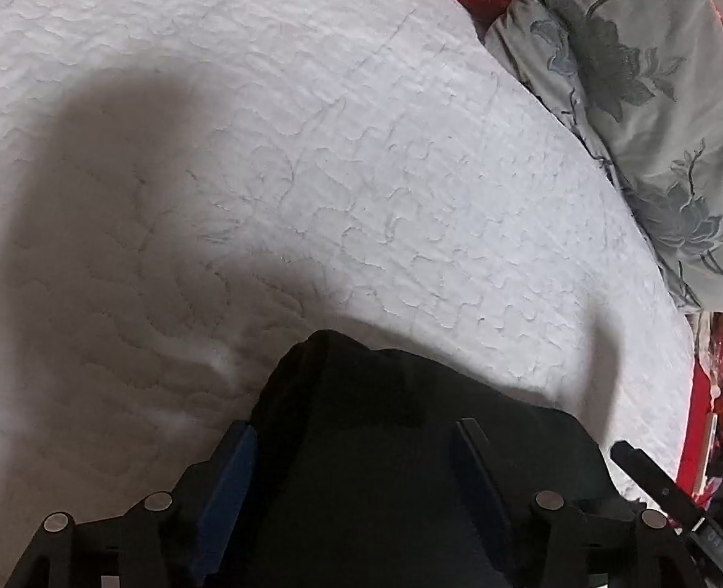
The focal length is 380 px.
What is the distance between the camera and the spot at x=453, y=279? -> Approximately 0.196 metres.
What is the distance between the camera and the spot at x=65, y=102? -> Approximately 0.110 metres.
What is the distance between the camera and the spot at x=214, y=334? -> Approximately 0.133 metres.
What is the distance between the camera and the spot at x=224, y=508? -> Approximately 0.077 metres.
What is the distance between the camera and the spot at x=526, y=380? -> Approximately 0.218 metres.
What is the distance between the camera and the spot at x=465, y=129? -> Approximately 0.232 metres.
